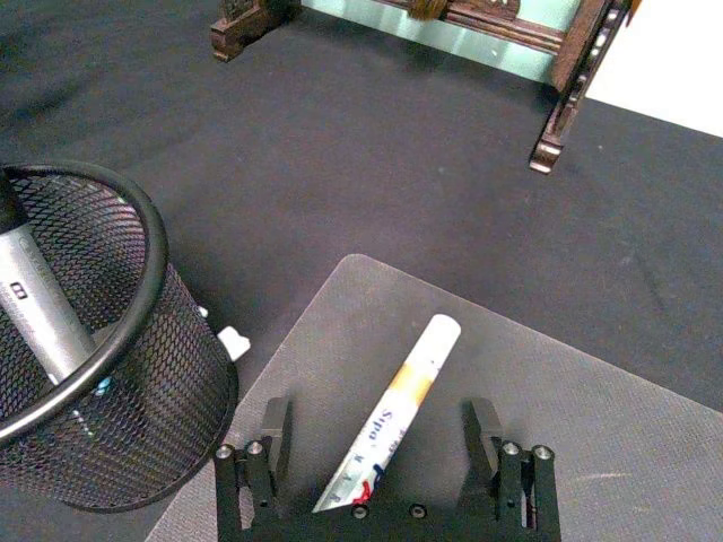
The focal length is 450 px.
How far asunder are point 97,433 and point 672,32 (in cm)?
36.4

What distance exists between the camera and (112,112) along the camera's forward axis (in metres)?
0.302

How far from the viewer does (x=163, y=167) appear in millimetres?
272

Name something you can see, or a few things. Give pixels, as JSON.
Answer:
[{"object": "water-based marker", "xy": [412, 378]}]

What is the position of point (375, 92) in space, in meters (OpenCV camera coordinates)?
(0.012, -0.131, 0.324)

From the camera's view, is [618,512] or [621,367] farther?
[621,367]

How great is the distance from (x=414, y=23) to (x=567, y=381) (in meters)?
0.304

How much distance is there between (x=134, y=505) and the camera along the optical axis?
162 mm

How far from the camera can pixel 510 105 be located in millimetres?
319

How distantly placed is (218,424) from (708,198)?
0.302m

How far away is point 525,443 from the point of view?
18.2cm

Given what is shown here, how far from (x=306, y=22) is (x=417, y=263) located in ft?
0.879

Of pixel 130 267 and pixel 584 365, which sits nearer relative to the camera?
pixel 130 267

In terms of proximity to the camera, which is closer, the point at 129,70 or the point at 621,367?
the point at 621,367

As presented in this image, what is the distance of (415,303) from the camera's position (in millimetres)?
220

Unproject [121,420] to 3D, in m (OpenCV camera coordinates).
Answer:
(-0.064, 0.040, 0.119)

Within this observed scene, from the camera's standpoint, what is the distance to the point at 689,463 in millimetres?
179

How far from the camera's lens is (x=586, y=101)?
32.4 centimetres
